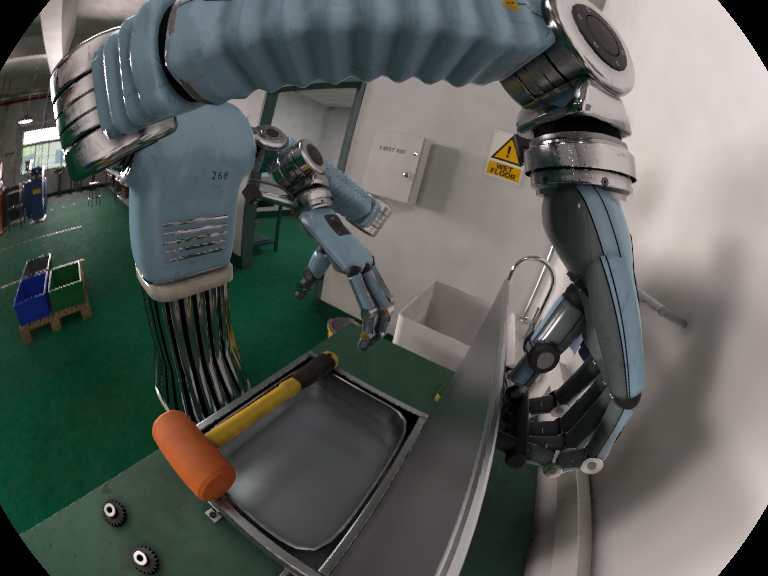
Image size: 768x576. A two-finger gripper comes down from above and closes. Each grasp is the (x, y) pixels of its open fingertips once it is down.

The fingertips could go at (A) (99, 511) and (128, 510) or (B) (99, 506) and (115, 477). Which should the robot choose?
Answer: A

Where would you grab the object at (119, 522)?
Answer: [[109, 530], [123, 498]]

